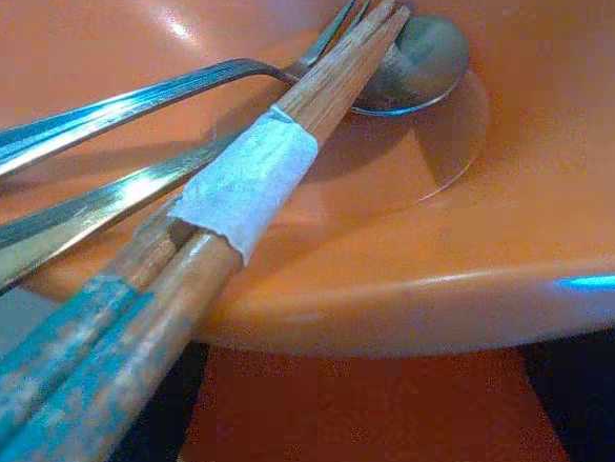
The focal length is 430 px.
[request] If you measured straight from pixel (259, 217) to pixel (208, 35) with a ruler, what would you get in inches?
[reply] 4.1
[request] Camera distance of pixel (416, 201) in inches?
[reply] 4.4
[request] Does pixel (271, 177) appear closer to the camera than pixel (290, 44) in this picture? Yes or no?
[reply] yes
